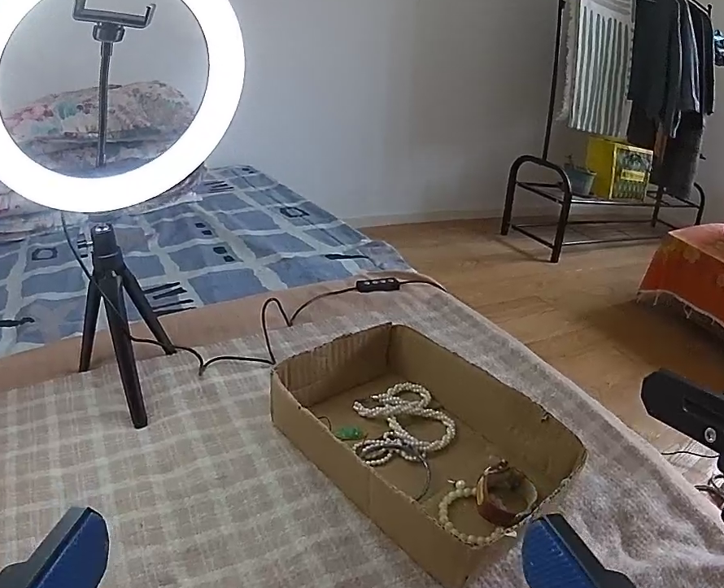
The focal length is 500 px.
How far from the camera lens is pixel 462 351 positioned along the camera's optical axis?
61.8 centimetres

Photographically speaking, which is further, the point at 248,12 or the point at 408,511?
the point at 248,12

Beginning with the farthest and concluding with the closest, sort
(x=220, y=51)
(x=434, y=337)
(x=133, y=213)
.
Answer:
(x=133, y=213)
(x=434, y=337)
(x=220, y=51)

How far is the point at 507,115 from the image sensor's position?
219.2 cm

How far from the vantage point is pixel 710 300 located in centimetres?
141.0

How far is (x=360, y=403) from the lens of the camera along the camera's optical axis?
491mm

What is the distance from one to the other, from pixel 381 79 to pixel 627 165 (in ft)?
3.910

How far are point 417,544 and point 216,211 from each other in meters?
1.001

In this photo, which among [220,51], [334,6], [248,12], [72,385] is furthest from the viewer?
[334,6]

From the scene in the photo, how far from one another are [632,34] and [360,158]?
1446 mm

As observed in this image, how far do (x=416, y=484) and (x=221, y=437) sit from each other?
0.189m

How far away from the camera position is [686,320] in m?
1.586

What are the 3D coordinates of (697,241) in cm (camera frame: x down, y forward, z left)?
(-23.2, 149.8, -119.7)

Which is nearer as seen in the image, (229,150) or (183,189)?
(183,189)

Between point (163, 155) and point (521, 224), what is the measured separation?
2.060 meters

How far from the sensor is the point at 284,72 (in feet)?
5.411

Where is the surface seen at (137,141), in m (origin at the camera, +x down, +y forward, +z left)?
(-0.369, 1.046, 0.503)

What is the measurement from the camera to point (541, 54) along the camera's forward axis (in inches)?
83.90

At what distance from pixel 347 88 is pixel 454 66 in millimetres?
508

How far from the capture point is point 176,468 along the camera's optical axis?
16.04 inches

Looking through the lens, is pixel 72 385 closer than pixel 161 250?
Yes

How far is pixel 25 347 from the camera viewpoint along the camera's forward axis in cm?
57.9

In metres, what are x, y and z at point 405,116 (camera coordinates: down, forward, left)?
(-0.725, 1.956, -0.186)
